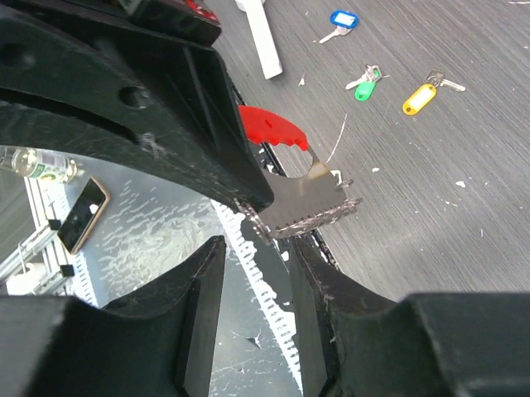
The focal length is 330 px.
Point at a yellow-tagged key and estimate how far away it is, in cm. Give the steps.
Pixel: (426, 93)
Edges: (405, 112), (433, 86)
Apparent span = √((433 − 405)² + (112 − 86)²) = 38 px
Actual span ≈ 4.9 cm
Distance from the camera = focal length × actual span ÷ apparent span = 330 × 4.9 ÷ 38 = 42.6 cm
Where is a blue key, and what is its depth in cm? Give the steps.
Pixel: (346, 20)
Edges: (331, 15), (358, 22)
Apparent span = √((358 − 331)² + (22 − 15)²) = 28 px
Actual span ≈ 4.5 cm
Distance from the camera = focal length × actual span ÷ apparent span = 330 × 4.5 ÷ 28 = 53.0 cm
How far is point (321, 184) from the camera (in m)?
0.22
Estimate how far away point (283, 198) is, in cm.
18.3
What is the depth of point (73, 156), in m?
0.75
